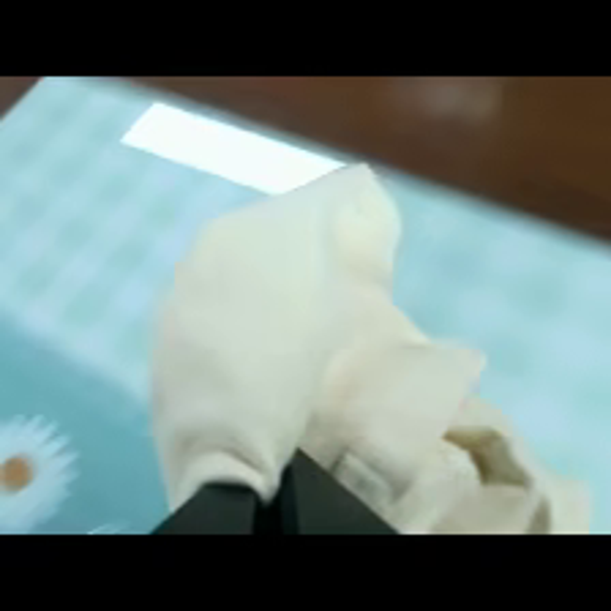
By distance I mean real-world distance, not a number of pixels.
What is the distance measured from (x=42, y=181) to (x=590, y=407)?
659 millimetres

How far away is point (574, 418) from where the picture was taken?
513 millimetres

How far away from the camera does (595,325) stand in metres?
0.551

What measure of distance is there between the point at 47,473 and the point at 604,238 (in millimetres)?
574

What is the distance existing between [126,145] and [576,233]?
0.526 metres

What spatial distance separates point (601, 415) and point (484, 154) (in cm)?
30.6

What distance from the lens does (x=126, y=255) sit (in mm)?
702

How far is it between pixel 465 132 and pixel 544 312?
23.8 cm

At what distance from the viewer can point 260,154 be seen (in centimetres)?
73.4

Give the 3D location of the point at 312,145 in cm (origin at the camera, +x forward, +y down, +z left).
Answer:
(72.4, -22.4, -5.4)

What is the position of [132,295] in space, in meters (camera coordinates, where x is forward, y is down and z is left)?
(0.673, -0.047, 0.143)

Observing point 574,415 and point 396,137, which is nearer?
point 574,415

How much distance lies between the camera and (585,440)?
1.648ft

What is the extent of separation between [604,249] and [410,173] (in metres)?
0.206

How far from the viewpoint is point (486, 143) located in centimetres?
67.3

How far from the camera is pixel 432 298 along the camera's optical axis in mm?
594

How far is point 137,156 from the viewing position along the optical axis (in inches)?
30.47

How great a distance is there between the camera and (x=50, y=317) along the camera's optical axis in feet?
2.238

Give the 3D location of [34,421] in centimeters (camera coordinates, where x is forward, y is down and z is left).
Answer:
(62.5, 8.2, 23.1)
